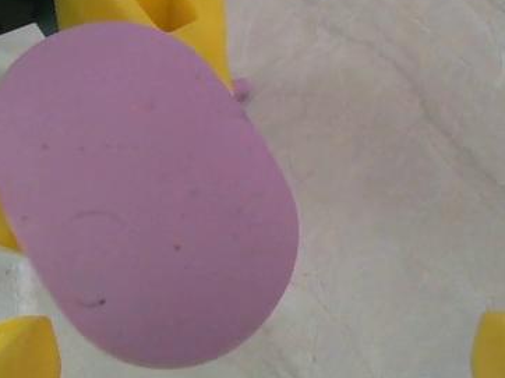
Quick check: width of the case (inches)?
1.5in
distance from camera to the case (inches)?
3.2in
Sanity check: how long is the case really (inches)?
2.3in
